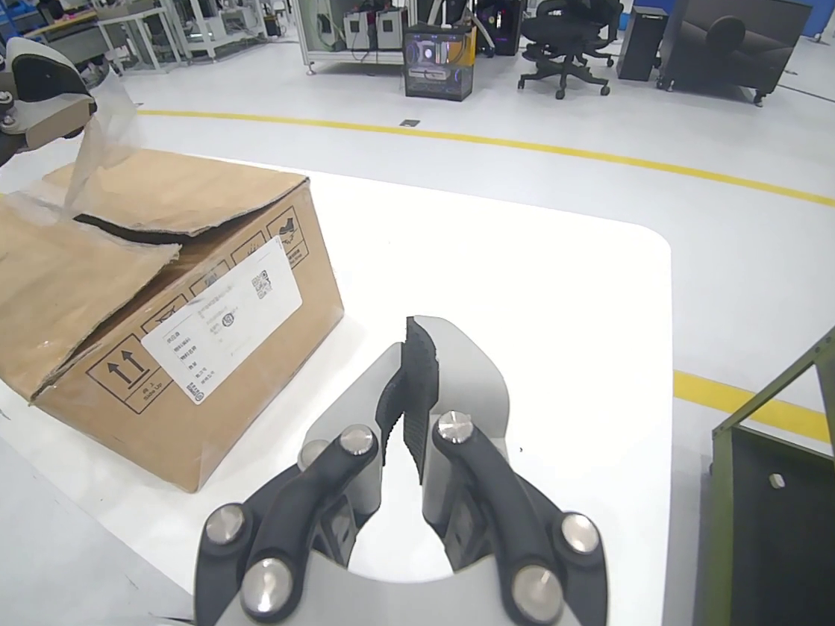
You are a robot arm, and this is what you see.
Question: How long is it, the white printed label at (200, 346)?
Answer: 127 millimeters

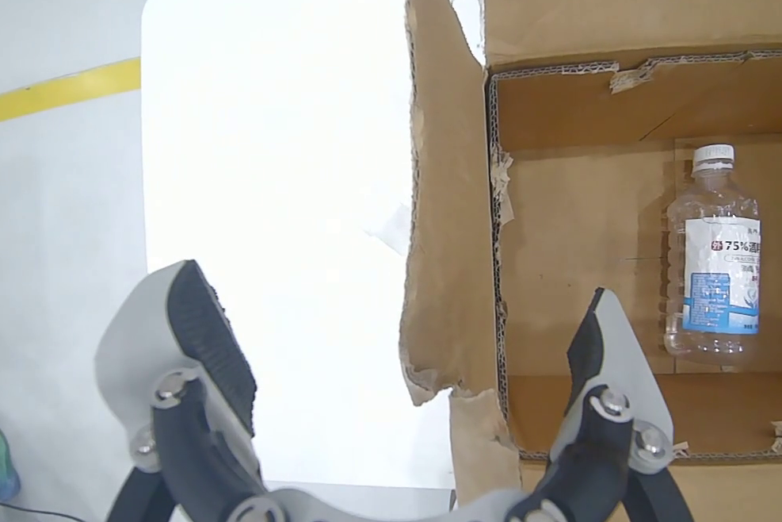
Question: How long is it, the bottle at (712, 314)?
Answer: 183 millimeters

